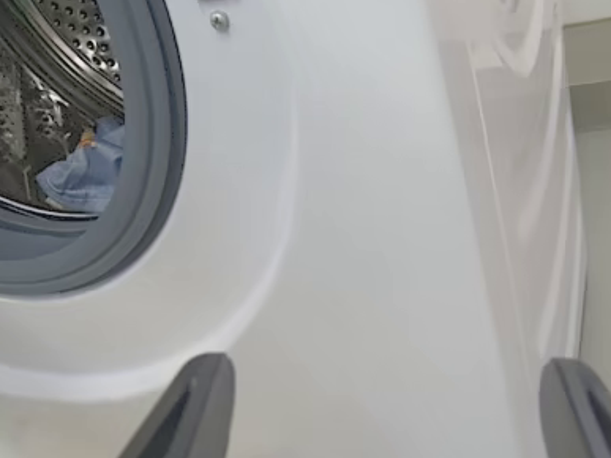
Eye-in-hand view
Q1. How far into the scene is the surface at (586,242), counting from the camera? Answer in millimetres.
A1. 802 mm

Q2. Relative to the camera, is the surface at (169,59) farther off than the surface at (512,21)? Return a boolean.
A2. false

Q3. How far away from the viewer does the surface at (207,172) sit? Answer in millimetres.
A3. 395 mm

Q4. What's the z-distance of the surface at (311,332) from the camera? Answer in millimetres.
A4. 408 mm

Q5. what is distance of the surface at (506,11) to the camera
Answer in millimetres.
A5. 430 mm

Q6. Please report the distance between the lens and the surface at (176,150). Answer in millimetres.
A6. 395 mm

